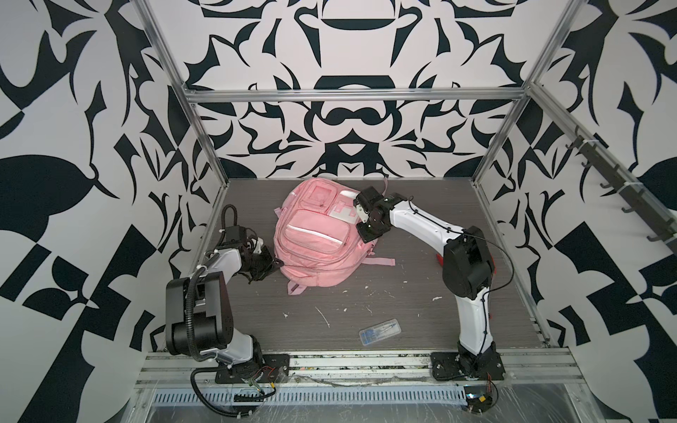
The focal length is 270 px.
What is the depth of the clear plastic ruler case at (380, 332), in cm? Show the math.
Real size ≈ 13.4 cm
Opposite edges: (360, 339), (401, 324)
Size in the image = √((401 - 360)² + (339 - 324)²) = 44 px
Distance = focal length · real size / size in the image = 270 · 13.4 / 44 = 82.2 cm
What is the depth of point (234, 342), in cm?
56.7
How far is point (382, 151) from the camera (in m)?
1.178
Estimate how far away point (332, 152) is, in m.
1.179
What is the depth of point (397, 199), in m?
0.705
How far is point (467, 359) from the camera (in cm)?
65.7
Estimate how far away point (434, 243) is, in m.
0.591
